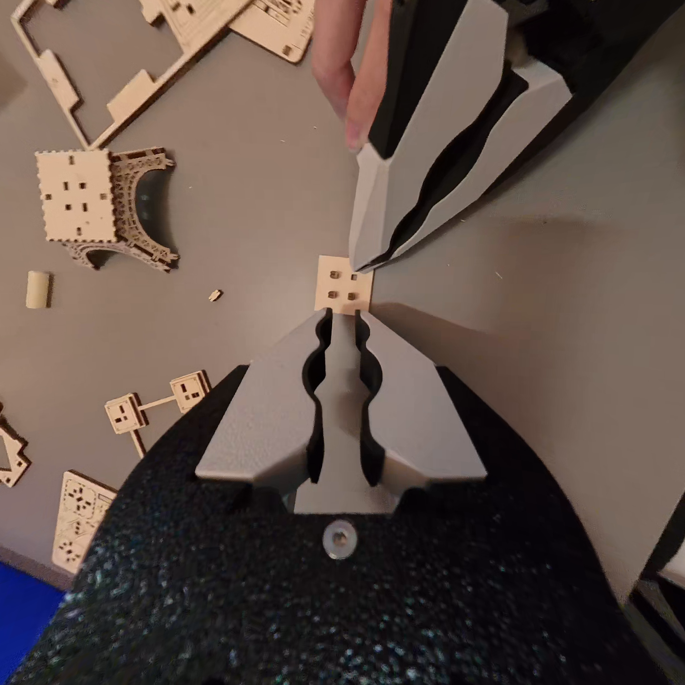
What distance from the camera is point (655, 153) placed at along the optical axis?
132 millimetres

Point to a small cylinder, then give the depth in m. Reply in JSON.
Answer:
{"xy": [37, 289], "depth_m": 0.198}

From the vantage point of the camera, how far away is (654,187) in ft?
0.438

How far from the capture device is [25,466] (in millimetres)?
231

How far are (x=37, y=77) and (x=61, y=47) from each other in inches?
1.00

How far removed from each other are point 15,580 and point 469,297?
42.6 centimetres

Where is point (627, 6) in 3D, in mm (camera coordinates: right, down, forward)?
(78, -92, 79)

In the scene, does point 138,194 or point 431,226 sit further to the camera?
point 138,194

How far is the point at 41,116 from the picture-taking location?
186 mm

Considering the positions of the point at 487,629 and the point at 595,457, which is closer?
the point at 487,629

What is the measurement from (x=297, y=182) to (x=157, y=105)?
0.099 metres

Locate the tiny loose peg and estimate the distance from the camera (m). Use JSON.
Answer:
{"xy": [215, 295], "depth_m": 0.179}

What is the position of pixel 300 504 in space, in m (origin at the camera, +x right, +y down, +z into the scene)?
(-0.028, 0.109, 0.193)

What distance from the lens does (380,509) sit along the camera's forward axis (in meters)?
0.183

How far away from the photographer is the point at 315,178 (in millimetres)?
162

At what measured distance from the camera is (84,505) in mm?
225

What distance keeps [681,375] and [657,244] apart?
0.214ft

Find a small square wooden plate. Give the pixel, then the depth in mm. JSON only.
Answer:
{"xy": [343, 287], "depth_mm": 166}

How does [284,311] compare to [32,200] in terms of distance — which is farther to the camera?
[32,200]

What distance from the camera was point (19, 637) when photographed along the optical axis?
210 mm
